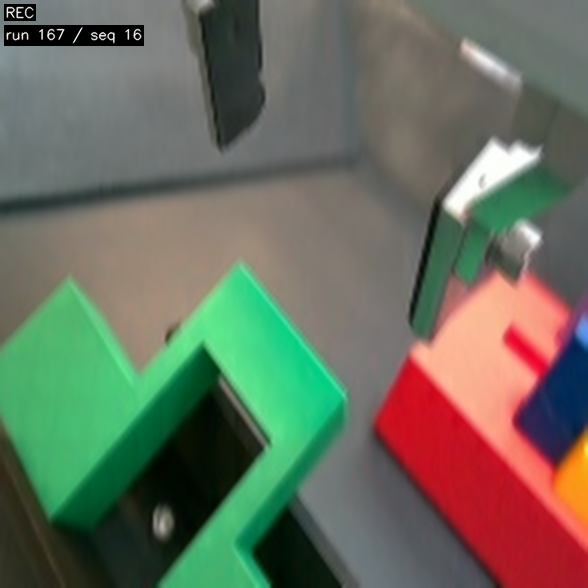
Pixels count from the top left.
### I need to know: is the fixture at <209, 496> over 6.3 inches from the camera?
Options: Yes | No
Yes

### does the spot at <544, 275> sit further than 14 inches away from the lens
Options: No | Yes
Yes

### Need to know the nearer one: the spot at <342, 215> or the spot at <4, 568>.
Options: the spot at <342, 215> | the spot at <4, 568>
the spot at <4, 568>

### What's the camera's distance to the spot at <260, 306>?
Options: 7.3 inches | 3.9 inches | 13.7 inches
7.3 inches

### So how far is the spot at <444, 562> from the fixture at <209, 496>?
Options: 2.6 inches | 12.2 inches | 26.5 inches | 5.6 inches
5.6 inches

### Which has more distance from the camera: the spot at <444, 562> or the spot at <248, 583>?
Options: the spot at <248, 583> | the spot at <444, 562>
the spot at <444, 562>

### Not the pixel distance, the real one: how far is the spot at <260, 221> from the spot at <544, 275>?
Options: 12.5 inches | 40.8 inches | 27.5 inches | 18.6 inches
12.5 inches

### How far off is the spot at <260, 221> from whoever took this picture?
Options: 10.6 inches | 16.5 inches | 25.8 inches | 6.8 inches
16.5 inches

